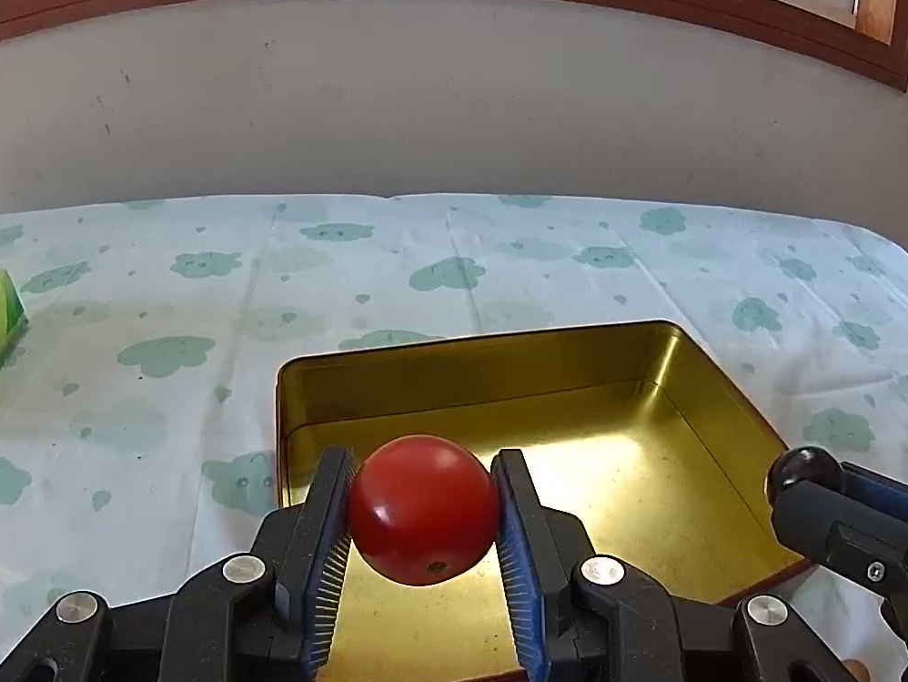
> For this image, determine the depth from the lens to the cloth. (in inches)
Approximately 13.4 in
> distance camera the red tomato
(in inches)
Approximately 3.9 in
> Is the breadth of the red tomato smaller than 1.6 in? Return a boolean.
True
